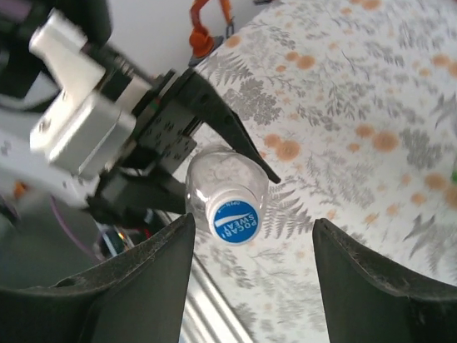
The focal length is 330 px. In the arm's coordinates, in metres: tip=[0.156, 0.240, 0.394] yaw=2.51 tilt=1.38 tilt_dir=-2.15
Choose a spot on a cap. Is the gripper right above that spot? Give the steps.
Cap: pixel (237, 218)
Spot straight below the gripper: (334, 316)
Gap right in the image ≈ -0.015 m
Gap up in the image ≈ 0.012 m
Image right, in the arm's axes = (cos(yaw), sin(yaw)) = (cos(2.51), sin(2.51)) = (-0.807, 0.590)
Image up, in the arm's axes = (-sin(yaw), cos(yaw)) = (-0.590, -0.807)
Move = gap right × image right + gap up × image up = -0.015 × (-0.807, 0.590) + 0.012 × (-0.590, -0.807) = (0.005, -0.019) m
Target = tip + move = (0.156, 0.240) + (0.005, -0.019) = (0.161, 0.221) m
Length of the move = √(0.005² + (-0.019)²) = 0.01965 m
Lined up (within 0.02 m)? 0.01965 < 0.02, so yes
